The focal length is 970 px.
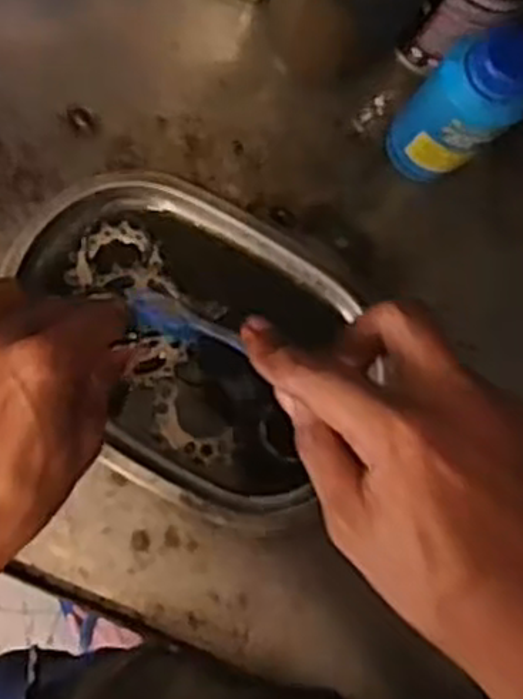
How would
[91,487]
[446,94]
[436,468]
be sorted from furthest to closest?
[91,487] > [446,94] > [436,468]

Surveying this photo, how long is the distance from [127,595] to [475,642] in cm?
23.3

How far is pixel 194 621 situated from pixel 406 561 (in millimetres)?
213

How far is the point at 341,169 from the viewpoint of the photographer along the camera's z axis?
1.933 ft

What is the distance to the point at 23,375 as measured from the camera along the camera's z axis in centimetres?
38.5

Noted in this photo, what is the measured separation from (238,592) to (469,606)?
0.214 metres

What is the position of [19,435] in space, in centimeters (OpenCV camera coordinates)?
(-9.6, 3.3, 38.4)

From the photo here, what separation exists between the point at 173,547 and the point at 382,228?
220 millimetres

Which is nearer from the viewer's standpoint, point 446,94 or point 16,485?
point 16,485

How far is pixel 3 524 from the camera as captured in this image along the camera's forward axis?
1.264 ft

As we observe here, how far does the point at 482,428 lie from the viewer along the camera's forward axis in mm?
365

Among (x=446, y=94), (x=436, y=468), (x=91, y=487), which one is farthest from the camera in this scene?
(x=91, y=487)

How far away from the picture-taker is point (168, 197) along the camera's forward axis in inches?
21.74

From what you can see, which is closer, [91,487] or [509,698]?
[509,698]

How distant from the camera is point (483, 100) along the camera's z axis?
18.30 inches

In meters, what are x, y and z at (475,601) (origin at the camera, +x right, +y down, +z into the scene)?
(0.071, 0.083, 0.359)

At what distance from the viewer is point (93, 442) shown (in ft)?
1.372

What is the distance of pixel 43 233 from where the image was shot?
1.776 ft

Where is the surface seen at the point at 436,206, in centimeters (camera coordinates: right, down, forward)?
(10.3, -8.6, 58.6)

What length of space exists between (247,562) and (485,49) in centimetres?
29.7

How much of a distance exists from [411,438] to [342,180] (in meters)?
0.269

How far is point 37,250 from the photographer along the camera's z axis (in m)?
0.535

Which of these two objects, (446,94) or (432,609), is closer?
(432,609)
